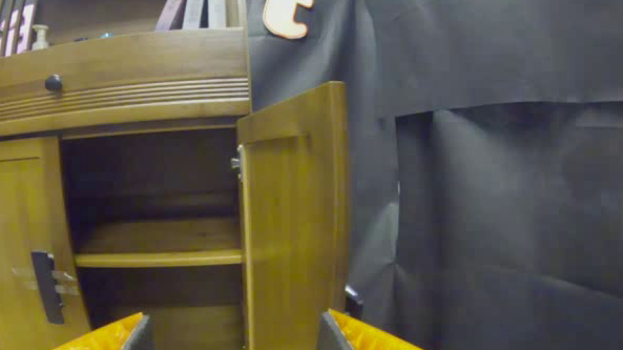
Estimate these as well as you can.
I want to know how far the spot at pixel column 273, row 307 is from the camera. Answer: about 350 millimeters
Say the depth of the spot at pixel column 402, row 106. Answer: about 1053 millimeters
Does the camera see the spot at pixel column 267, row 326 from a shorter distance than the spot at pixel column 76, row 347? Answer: no
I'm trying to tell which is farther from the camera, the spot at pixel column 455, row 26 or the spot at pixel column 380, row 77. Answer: the spot at pixel column 380, row 77
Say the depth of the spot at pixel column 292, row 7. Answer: about 1026 millimeters
